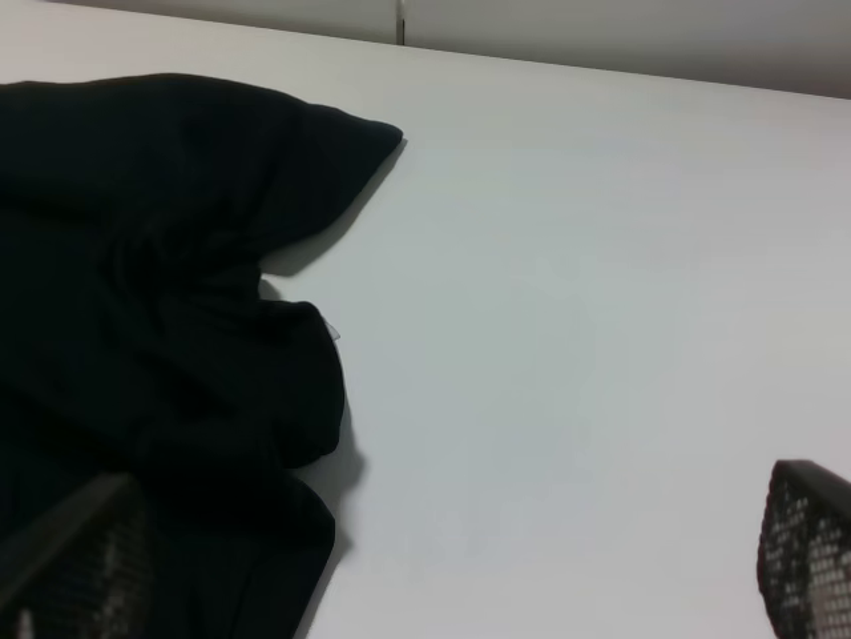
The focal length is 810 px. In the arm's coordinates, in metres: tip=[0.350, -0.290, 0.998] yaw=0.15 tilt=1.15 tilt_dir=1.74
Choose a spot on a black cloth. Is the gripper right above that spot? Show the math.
Black cloth: at (149, 189)
Going straight down, the gripper lands: below the picture
Gap right in the picture ≈ -0.166 m
Gap up in the picture ≈ 0.339 m
Picture right, in the arm's axes = (cos(yaw), sin(yaw)) = (cos(0.15), sin(0.15)) = (0.989, 0.149)
Picture up, in the arm's axes = (-sin(yaw), cos(yaw)) = (-0.149, 0.989)
Move = gap right × picture right + gap up × picture up = -0.166 × (0.989, 0.149) + 0.339 × (-0.149, 0.989) = (-0.215, 0.311) m
Goal = tip + move = (0.350, -0.290) + (-0.215, 0.311) = (0.135, 0.021) m
Length of the move = √((-0.215)² + 0.311²) = 0.378 m
Lined up (within 0.02 m)? 0.378 ≥ 0.02, so no
